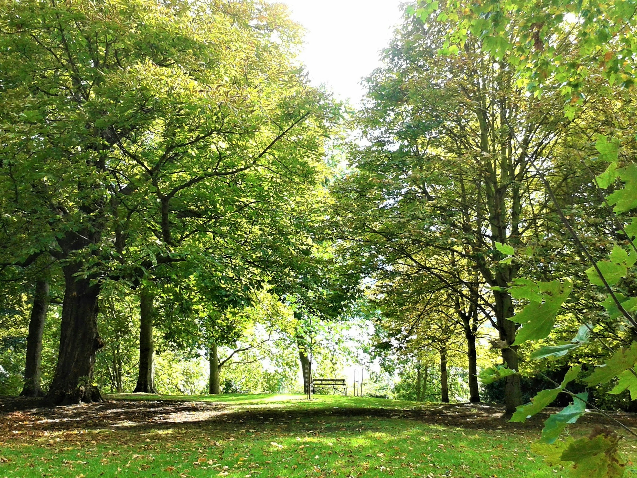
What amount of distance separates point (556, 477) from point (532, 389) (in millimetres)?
16676

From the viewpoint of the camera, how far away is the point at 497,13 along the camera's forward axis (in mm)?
4004

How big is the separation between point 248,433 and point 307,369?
607 inches

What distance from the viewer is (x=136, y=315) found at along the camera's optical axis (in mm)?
24984

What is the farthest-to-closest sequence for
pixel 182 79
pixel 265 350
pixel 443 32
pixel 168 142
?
pixel 265 350 > pixel 443 32 > pixel 168 142 > pixel 182 79

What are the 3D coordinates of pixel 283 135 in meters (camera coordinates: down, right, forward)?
(-2.58, -0.86, 10.71)

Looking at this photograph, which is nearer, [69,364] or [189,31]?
[189,31]

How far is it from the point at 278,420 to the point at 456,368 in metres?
23.5

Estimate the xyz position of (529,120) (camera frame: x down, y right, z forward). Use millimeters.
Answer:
(-2558, 4554, 9289)

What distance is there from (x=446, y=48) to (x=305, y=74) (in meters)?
6.48

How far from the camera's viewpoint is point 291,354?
27.8 metres

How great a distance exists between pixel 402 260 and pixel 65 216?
30.3 ft

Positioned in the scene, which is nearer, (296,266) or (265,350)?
(296,266)

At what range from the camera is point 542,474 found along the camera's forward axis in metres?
6.36

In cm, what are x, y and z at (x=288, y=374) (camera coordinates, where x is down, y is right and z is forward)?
(1030, -225, 3281)

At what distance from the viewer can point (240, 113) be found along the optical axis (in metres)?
8.04

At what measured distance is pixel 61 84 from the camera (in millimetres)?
9859

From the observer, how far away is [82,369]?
40.3 ft

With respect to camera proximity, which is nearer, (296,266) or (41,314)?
(296,266)

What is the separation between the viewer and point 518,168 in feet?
45.1

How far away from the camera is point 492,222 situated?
480 inches

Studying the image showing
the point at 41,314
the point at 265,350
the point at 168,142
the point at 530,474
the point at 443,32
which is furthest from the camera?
the point at 265,350

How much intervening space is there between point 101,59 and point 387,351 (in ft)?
37.3
